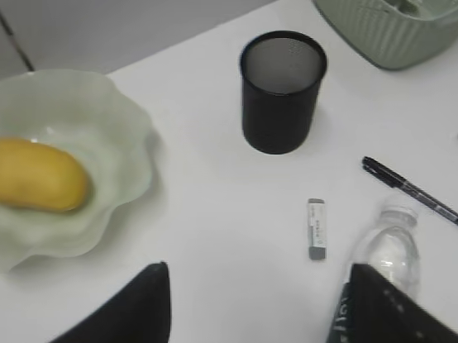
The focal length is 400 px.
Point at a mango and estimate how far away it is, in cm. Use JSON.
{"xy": [29, 173], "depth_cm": 35.3}
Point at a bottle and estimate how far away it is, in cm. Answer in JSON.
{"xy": [387, 248], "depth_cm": 35.8}
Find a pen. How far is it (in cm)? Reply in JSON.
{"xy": [376, 169], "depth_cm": 40.6}
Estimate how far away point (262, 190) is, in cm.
40.1
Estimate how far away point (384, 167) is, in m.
0.407
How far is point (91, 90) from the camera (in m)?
0.417
